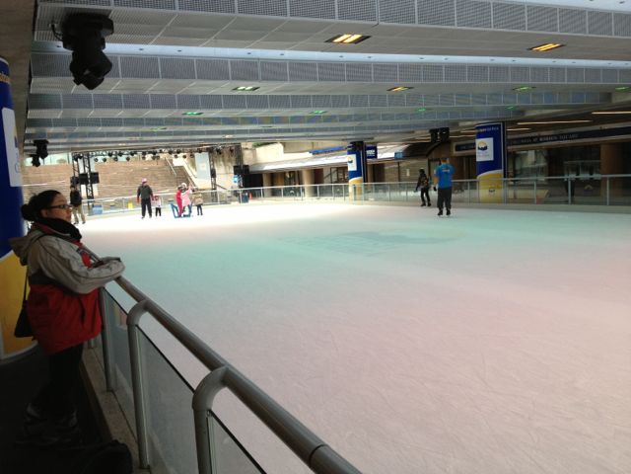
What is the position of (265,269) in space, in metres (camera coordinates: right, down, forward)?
(-0.75, 0.48, 7.93)

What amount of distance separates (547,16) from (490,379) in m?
6.24

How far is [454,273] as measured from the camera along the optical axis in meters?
6.92

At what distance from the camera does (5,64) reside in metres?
4.83

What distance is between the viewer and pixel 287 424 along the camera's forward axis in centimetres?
111

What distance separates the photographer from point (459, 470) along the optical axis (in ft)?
7.87

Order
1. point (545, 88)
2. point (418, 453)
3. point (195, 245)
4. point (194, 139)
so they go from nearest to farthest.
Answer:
1. point (418, 453)
2. point (195, 245)
3. point (545, 88)
4. point (194, 139)

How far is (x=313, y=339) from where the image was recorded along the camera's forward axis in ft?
14.5

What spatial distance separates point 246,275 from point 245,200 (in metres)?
26.0

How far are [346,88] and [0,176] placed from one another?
27.0ft

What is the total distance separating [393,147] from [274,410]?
34828 millimetres

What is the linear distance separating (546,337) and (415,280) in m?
2.46

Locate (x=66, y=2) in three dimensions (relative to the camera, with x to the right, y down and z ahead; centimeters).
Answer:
(-237, -223, 500)

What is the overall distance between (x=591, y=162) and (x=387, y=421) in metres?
26.4

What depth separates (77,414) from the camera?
125 inches

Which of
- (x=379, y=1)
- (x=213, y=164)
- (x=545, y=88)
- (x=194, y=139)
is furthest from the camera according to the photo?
(x=213, y=164)

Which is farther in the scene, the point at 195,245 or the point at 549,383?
the point at 195,245

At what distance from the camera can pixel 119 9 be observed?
17.4 ft

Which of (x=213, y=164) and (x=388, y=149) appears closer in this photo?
(x=388, y=149)

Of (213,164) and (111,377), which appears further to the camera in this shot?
(213,164)

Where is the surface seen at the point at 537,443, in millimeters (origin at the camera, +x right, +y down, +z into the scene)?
(1099, 1021, 2592)

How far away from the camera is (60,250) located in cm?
251

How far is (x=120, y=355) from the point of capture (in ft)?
9.81
